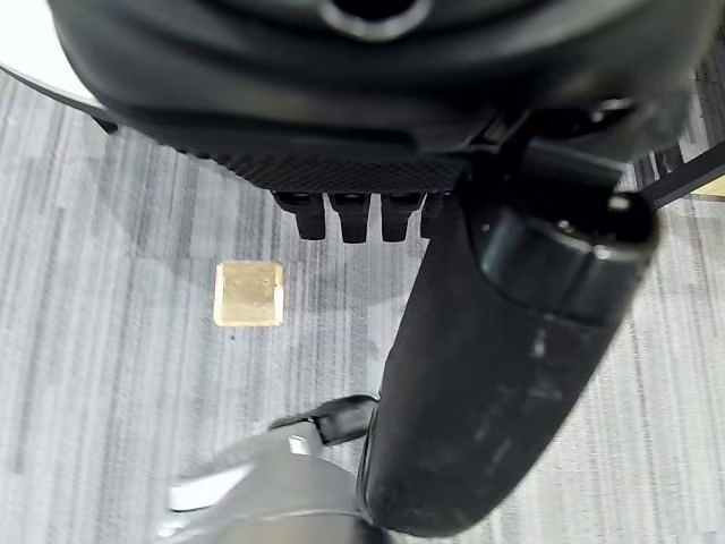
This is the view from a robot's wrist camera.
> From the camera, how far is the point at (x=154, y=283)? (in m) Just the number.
0.623
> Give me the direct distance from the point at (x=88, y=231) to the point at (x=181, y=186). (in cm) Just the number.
18.0
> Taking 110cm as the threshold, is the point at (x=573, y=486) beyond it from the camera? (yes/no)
no
